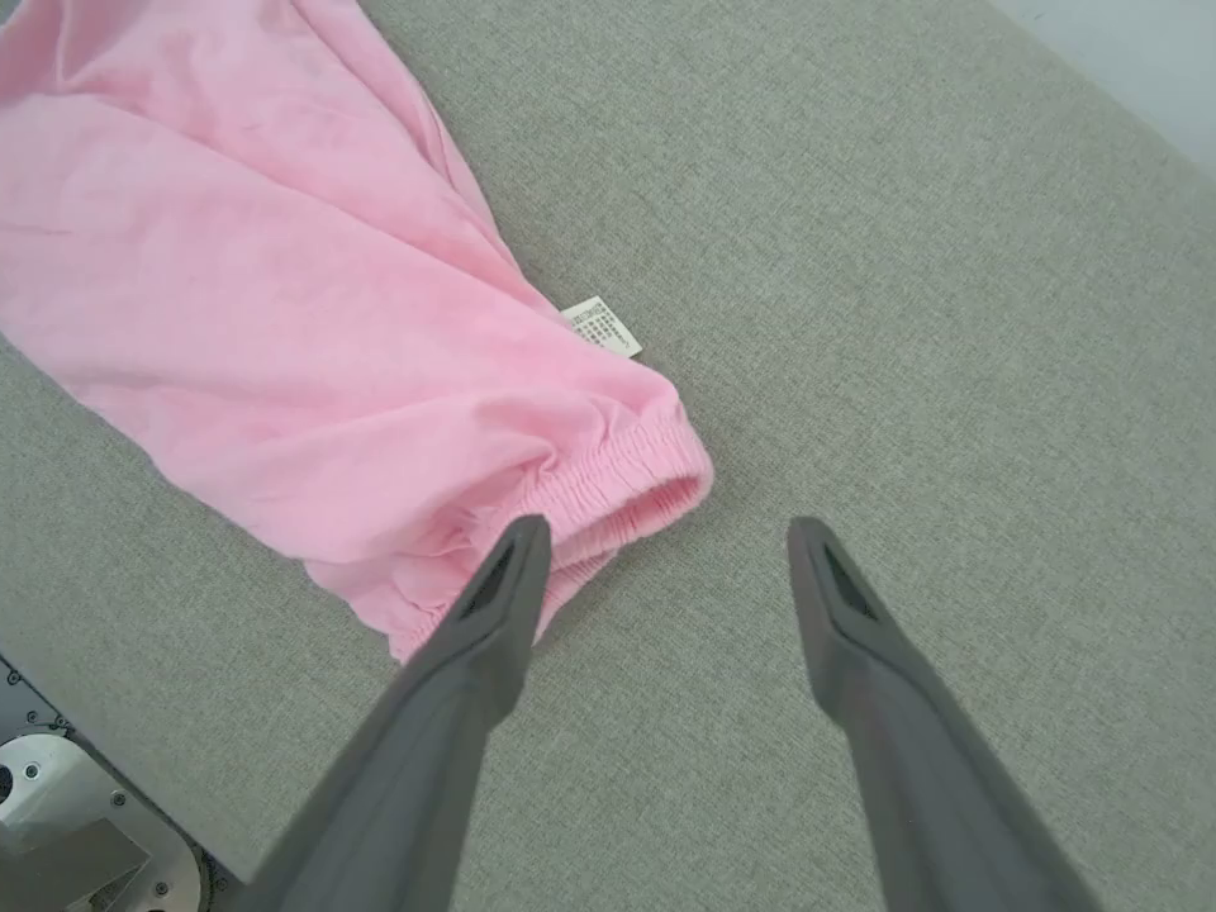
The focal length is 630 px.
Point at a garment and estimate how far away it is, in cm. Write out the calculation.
Pixel: (202, 213)
Endpoints: (123, 431), (459, 154)
Size in the image = √((459 - 123)² + (431 - 154)²) = 435 px
True size ≈ 14.7 cm
Depth = focal length × true size / size in the image = 630 × 14.7 / 435 = 21.3 cm
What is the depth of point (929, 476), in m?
0.230
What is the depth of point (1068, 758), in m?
0.219
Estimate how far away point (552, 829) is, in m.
0.210
